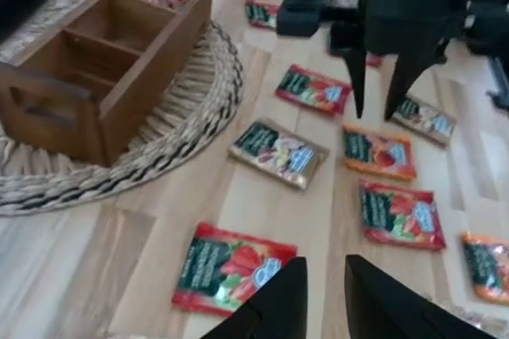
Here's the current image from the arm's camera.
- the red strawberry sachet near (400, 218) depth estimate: 32.6 cm
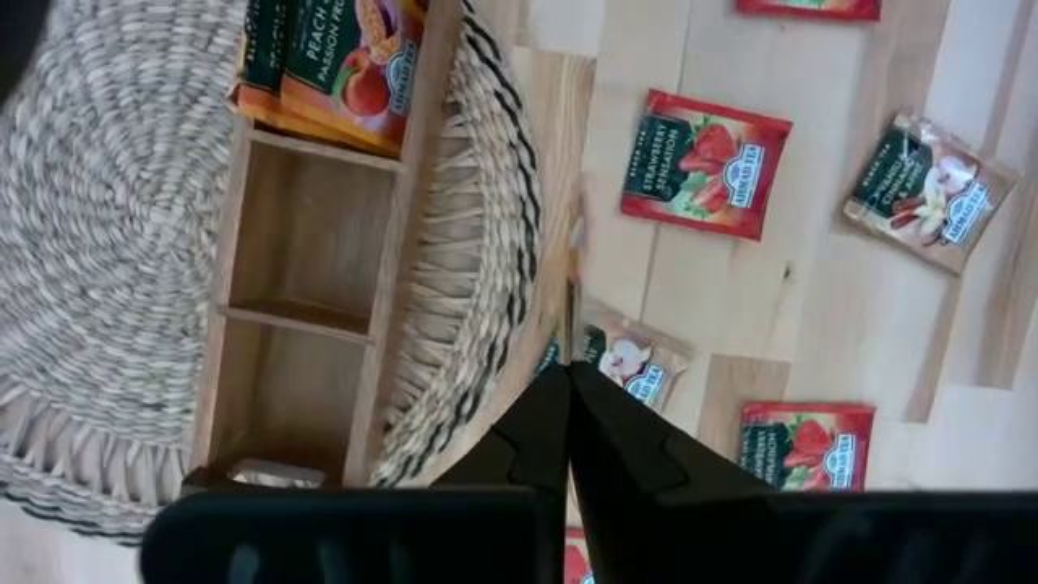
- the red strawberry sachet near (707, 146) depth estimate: 27.3 cm
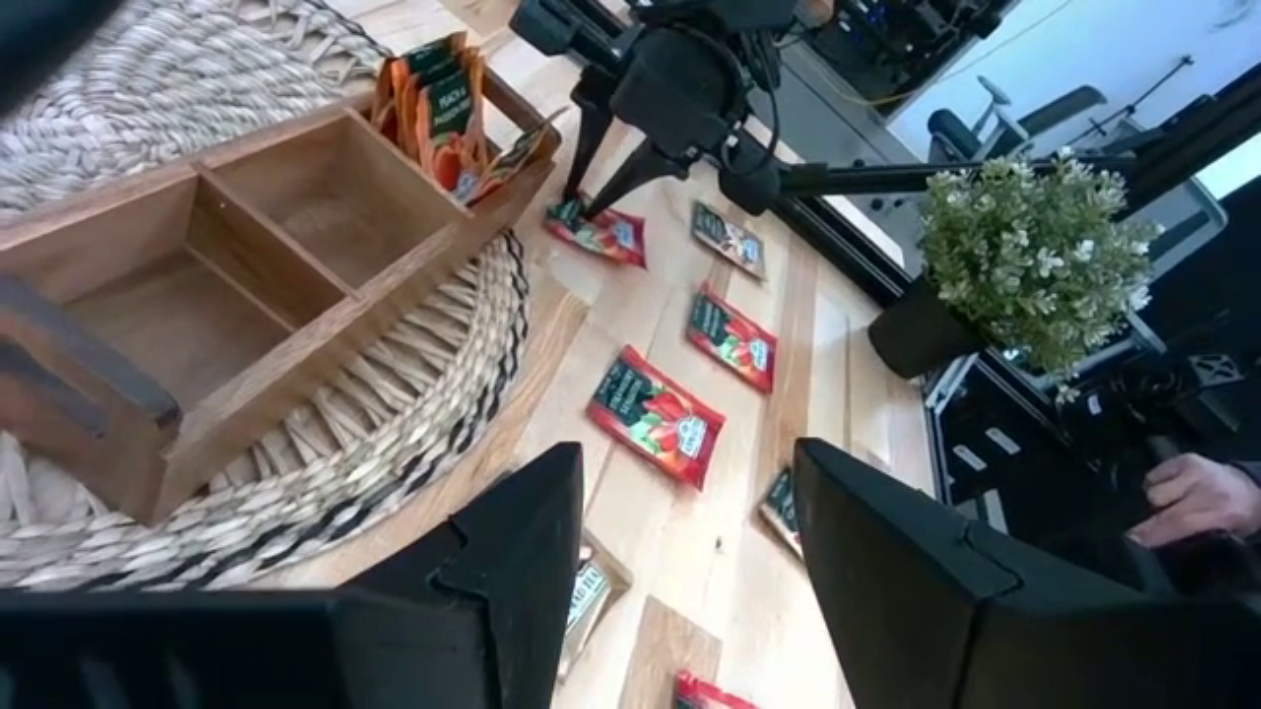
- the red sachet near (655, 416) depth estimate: 35.9 cm
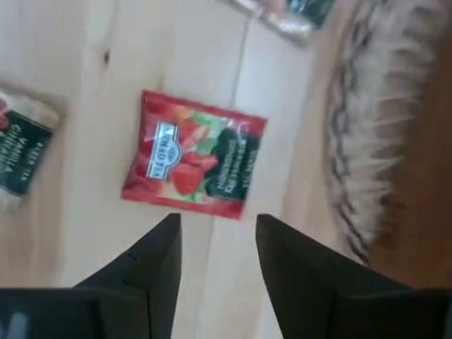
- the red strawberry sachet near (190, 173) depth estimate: 18.4 cm
